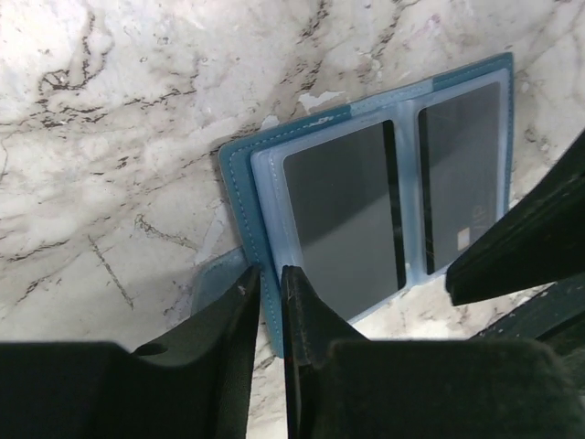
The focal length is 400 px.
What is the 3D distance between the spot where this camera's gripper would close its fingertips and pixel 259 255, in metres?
0.012

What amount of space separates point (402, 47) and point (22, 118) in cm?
14.3

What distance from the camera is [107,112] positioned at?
0.124 metres

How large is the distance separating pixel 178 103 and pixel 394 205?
102 mm

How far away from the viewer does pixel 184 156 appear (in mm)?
139

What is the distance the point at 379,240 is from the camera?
0.596ft

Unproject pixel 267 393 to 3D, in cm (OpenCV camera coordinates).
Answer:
(-1.2, 8.5, 19.1)

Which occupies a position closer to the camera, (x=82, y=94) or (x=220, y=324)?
(x=220, y=324)

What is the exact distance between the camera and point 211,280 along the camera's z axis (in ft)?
0.517

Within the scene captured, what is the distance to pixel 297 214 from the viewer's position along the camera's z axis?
0.515 ft

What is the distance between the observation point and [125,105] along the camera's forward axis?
4.94 inches

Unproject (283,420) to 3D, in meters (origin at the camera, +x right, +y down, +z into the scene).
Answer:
(-0.004, 0.103, 0.201)

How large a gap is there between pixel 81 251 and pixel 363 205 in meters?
0.110

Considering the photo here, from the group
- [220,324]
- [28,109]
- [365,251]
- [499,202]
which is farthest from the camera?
[499,202]

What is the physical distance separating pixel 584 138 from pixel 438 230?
3.68 inches

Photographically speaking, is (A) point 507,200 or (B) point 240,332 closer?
(B) point 240,332

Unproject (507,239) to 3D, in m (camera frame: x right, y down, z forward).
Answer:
(0.064, 0.006, 0.117)

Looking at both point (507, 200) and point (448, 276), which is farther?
point (507, 200)

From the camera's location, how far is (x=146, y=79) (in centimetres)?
12.6

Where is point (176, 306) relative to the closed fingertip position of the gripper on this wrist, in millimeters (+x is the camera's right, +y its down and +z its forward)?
(-38, 14, 6)

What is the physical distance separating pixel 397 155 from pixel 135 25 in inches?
4.39

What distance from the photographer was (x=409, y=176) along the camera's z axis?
17.9cm

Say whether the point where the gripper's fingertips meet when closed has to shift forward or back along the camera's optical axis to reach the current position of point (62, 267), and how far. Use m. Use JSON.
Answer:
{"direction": "back", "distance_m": 0.018}

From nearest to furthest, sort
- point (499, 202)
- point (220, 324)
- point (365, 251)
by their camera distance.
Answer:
point (220, 324)
point (365, 251)
point (499, 202)

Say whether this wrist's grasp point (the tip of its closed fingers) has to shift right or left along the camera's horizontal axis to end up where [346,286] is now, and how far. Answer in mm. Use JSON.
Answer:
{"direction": "right", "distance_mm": 33}

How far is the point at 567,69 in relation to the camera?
22.4 cm
